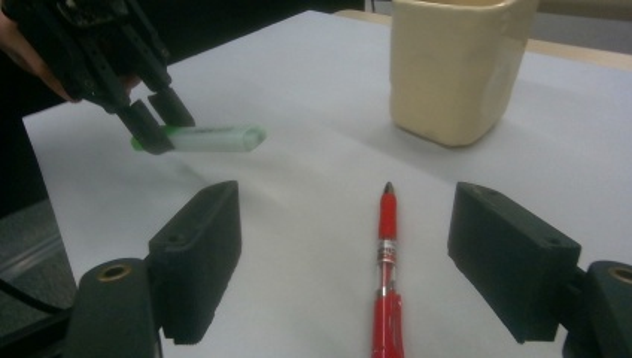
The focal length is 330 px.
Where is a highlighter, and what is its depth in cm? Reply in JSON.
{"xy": [240, 137], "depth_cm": 22.8}
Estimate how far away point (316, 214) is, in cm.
24.1
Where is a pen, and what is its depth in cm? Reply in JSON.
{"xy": [386, 311], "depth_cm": 17.0}
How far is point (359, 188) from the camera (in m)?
0.254
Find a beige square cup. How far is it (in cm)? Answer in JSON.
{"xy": [456, 38], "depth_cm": 21.2}
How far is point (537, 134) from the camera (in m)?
0.275
